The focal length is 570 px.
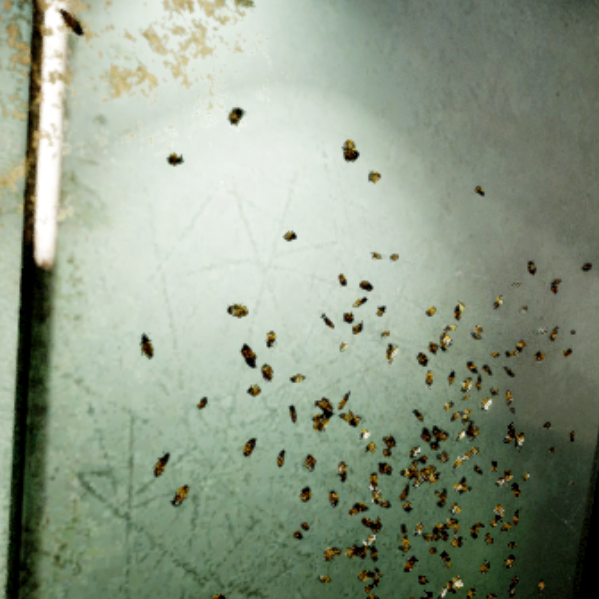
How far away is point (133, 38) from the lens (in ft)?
2.84

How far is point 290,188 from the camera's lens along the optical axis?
102 centimetres

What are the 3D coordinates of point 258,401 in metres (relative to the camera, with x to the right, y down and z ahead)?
(-0.07, 0.18, 0.99)

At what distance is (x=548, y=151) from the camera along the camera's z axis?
144cm

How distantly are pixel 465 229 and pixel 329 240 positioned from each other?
0.37 metres

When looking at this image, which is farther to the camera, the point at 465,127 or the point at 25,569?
the point at 465,127

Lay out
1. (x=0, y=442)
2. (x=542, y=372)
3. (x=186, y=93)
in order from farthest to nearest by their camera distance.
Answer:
(x=542, y=372)
(x=186, y=93)
(x=0, y=442)

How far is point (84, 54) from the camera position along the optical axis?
828mm

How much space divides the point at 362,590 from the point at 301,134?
0.92 metres

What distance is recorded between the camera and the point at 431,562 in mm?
1274

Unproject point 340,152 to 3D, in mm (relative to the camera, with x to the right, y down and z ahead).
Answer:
(73, -255, 1083)

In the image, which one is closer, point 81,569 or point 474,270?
point 81,569

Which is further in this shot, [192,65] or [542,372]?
[542,372]

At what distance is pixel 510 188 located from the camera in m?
1.37

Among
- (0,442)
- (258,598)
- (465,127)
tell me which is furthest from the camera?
(465,127)

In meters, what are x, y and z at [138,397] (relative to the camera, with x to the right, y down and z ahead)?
(-0.25, 0.16, 0.87)

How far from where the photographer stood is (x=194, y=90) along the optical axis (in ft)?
3.02

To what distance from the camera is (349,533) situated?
1124 millimetres

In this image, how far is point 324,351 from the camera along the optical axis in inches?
42.3

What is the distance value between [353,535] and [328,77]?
87 cm

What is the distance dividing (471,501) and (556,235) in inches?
27.5

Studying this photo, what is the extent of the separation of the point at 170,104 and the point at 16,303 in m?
0.37

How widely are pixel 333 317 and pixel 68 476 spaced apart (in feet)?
1.77
